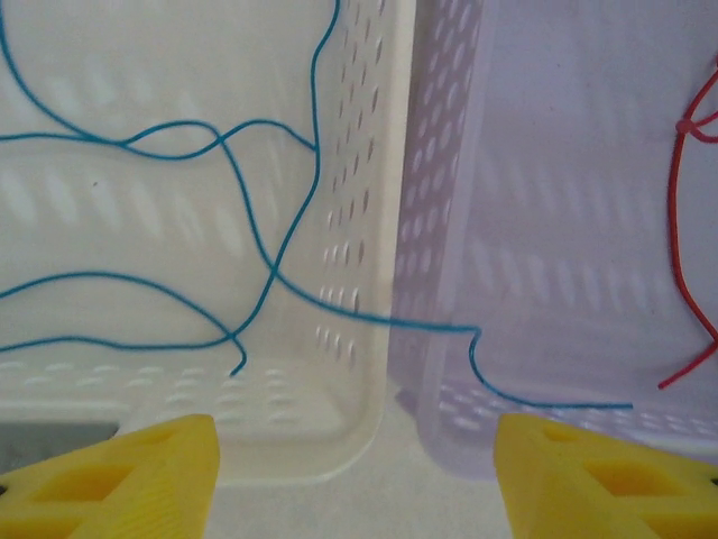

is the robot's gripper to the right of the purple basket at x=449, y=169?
no
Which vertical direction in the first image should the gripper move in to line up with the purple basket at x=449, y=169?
up
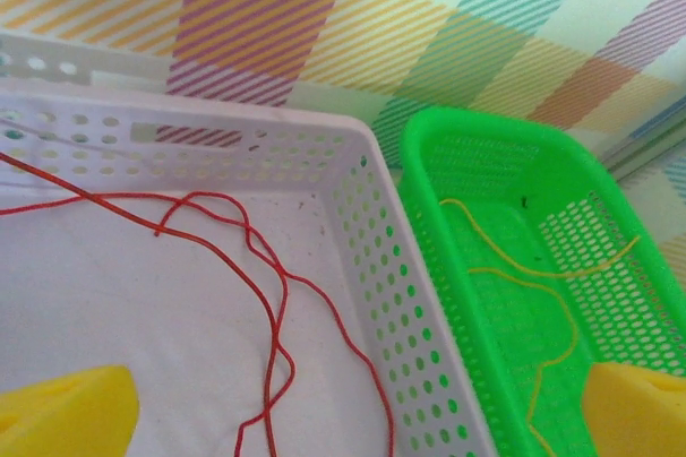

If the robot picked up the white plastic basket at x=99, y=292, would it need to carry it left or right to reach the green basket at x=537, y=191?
right
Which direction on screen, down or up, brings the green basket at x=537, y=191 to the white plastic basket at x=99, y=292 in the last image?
down
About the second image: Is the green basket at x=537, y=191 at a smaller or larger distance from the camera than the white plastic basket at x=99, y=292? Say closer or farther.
farther
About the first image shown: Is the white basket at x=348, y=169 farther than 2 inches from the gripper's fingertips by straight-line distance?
yes
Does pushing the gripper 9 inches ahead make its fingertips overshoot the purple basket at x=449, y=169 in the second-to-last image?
yes
